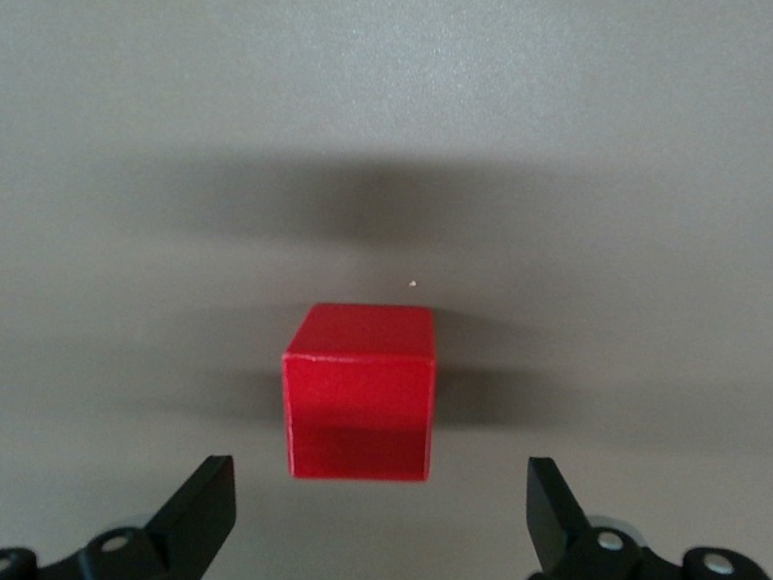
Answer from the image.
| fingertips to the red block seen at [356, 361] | 0.04 m |
